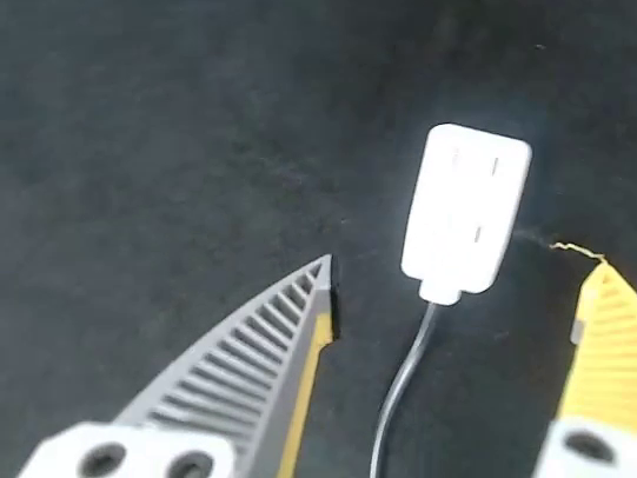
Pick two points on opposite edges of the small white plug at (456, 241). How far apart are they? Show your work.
Real size ≈ 5.7 cm
Edges: (441, 304), (483, 132)
Size in pixels = √((483 − 441)² + (304 − 132)²) = 177 px
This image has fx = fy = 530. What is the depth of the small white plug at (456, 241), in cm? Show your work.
Distance = focal length × real size ÷ size in pixels = 530 × 5.7 ÷ 177 = 17.1 cm
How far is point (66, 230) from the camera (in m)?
0.204
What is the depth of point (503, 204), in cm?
16.4
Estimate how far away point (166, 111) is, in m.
0.199
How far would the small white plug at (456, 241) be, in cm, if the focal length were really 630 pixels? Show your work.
Distance = focal length × real size ÷ size in pixels = 630 × 5.7 ÷ 177 = 20.3 cm
